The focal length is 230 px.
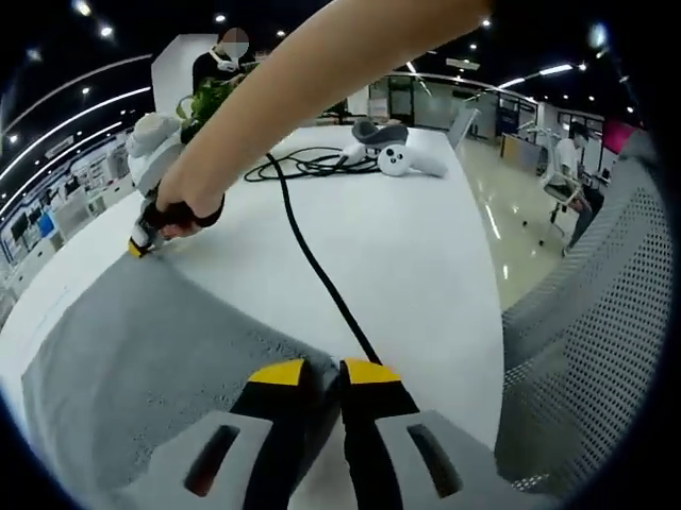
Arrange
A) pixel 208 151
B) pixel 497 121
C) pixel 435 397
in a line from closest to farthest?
pixel 435 397
pixel 208 151
pixel 497 121

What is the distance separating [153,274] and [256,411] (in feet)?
0.73

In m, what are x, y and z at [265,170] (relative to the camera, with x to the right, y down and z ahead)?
(-0.164, -0.209, 0.488)

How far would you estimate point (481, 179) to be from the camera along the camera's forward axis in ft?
9.27

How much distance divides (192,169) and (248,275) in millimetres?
105

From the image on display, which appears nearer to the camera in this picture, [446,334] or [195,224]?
[446,334]

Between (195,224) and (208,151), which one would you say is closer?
(208,151)

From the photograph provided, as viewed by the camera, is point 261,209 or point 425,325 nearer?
point 425,325

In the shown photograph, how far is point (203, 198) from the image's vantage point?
0.16m

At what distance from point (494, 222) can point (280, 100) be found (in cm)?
252.6

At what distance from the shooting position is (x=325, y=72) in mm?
100

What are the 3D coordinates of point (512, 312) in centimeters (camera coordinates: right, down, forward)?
(14.5, 4.4, 13.9)

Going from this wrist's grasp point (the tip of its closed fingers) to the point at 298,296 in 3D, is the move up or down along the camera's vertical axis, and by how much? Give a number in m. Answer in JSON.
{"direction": "up", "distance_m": 0.021}

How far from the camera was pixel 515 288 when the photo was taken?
4.152 ft

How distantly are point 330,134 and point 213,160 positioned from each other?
3.279 feet

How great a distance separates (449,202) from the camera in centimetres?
29.8

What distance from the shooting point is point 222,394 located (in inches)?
3.89

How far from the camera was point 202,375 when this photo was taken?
108 mm

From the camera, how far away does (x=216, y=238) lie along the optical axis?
251 millimetres

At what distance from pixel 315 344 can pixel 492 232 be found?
2.32 m

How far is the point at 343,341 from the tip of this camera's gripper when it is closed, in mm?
15

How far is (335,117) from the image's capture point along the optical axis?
1619 millimetres

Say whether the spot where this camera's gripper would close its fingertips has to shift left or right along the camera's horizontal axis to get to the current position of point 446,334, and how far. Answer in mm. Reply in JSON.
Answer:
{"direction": "right", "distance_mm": 78}

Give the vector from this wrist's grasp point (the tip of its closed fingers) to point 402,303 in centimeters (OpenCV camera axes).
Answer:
(5.2, -1.8, 3.5)

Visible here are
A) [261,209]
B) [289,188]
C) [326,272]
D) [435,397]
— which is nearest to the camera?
[435,397]

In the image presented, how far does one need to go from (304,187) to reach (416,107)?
608.5 cm

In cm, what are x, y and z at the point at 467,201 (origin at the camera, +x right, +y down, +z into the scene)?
(20.7, -9.0, 30.2)
